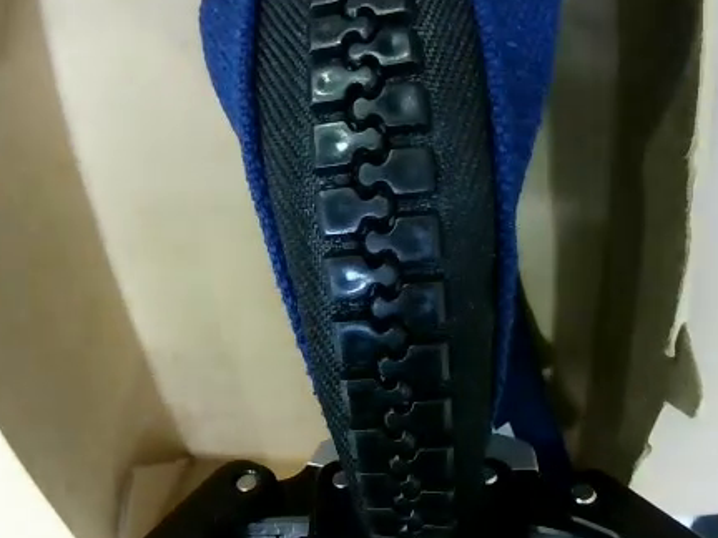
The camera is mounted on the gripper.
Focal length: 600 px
Depth to the surface at x=604, y=27, please. 14.9 cm
What's the depth of the surface at x=452, y=319 in this frame? 7.3 cm
Please report the distance between the lens and the surface at x=682, y=402. 12.7 cm
How far would I have to move to get from the surface at x=682, y=402 to the surface at x=108, y=505 in a straight line? 20.2 cm
please estimate depth for the surface at x=384, y=334 7.3 cm
